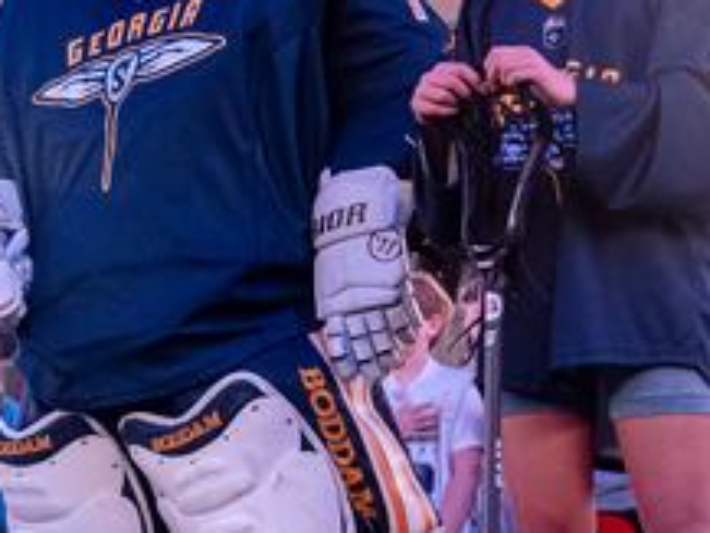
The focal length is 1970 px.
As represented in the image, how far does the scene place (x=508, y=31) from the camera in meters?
3.40

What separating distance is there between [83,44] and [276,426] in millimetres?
770

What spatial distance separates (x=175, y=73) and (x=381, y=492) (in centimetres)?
73

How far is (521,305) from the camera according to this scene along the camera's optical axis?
326cm

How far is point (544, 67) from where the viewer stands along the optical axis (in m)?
3.05

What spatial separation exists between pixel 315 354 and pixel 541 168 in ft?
1.59

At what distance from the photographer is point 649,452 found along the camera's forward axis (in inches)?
121

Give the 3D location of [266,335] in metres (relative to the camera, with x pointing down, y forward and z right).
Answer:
(0.10, 3.00, -0.13)

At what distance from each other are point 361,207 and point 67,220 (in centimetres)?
50

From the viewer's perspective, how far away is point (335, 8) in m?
3.20

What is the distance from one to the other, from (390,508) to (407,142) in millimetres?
582

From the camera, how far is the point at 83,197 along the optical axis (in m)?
3.11

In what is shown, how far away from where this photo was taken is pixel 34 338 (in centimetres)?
312

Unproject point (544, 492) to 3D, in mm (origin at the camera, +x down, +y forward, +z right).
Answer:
(363, 3192, 304)

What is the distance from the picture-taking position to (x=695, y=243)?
3.18 meters

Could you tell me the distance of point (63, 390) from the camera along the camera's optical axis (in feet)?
9.97

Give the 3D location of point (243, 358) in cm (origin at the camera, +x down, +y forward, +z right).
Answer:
(14, 297, -17)

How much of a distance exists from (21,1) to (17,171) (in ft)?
1.06
